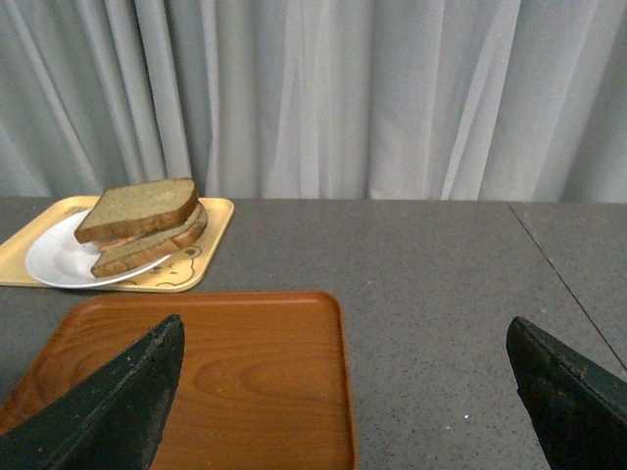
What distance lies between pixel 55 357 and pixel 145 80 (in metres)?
0.404

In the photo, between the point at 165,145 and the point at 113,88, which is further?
the point at 165,145

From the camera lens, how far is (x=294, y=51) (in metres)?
0.527

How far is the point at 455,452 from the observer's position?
0.312m

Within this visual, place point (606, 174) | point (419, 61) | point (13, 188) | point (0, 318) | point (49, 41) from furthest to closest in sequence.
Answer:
point (13, 188) → point (606, 174) → point (49, 41) → point (419, 61) → point (0, 318)

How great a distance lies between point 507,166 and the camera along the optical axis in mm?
615

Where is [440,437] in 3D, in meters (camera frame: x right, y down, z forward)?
(0.105, 0.165, 0.323)

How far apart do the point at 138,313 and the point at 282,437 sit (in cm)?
22.9

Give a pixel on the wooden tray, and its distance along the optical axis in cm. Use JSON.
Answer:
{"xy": [246, 383], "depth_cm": 36.5}

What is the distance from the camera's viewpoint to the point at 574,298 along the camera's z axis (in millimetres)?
462

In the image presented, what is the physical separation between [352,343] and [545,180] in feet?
1.541

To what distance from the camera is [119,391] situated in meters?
0.071

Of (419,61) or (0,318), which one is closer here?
(0,318)

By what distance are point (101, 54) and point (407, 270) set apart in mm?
522

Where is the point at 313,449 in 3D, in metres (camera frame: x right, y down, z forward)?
(0.000, 0.170, 0.312)

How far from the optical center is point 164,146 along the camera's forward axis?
63.7 centimetres

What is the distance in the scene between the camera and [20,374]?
1.243 feet

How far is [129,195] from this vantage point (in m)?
0.520
